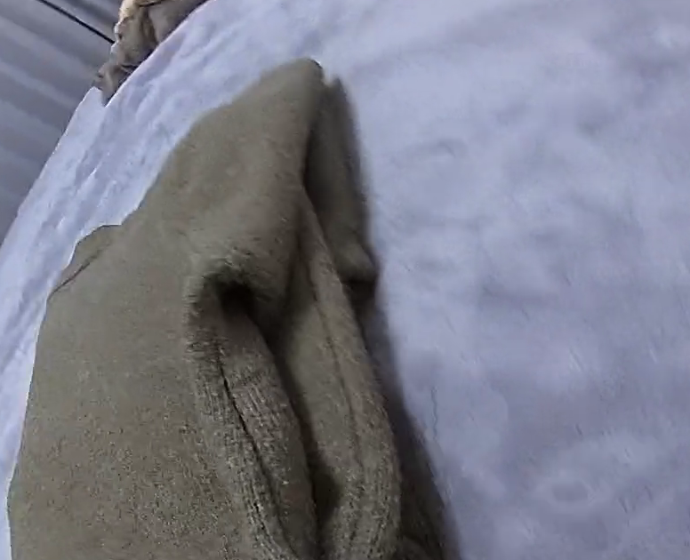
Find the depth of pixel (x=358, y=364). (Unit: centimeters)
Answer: 12.2 cm.
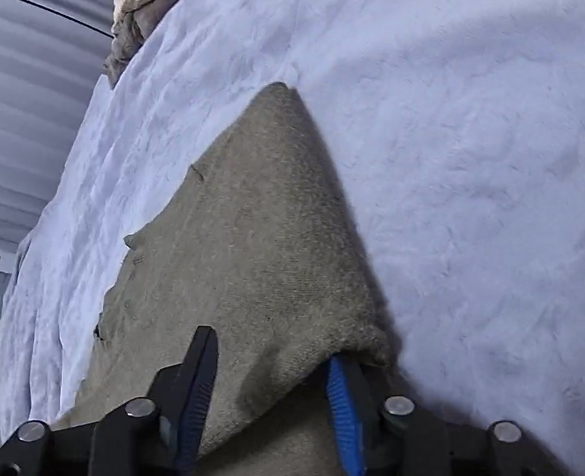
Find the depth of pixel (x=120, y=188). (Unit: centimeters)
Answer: 37.2 cm.
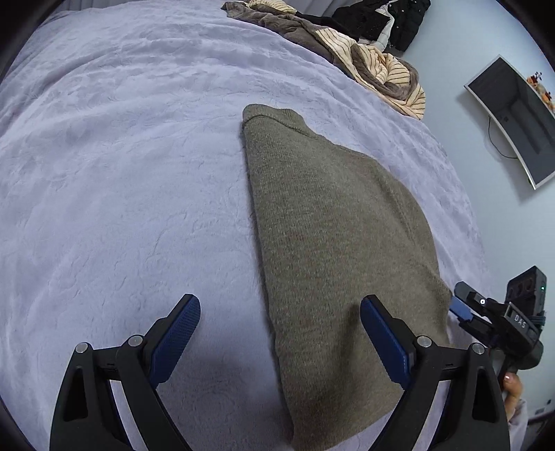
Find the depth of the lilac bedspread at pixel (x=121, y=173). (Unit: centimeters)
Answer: 14.4 cm.
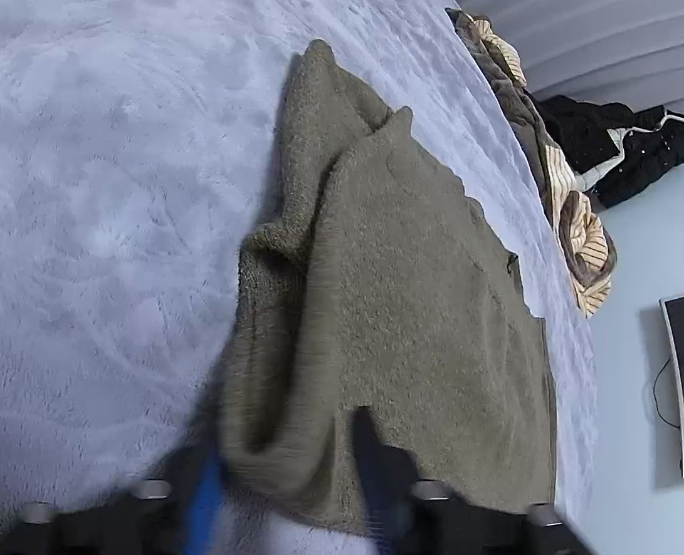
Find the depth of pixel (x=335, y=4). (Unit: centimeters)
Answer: 28.3 cm.
